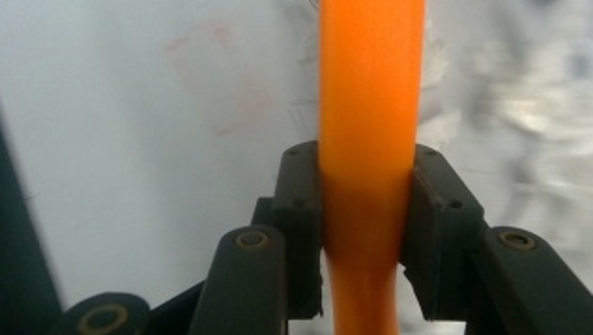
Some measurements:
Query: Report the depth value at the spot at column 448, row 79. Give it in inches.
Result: approx. 5.9 inches
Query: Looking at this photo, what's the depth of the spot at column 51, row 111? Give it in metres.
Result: approx. 0.180 metres
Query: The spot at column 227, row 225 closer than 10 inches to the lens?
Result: yep
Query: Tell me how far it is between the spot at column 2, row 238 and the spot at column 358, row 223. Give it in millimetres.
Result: approx. 172 millimetres
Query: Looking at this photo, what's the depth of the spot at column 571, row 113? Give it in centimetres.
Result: approx. 14.3 centimetres
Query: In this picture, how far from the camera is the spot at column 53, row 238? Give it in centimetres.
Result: approx. 18.1 centimetres
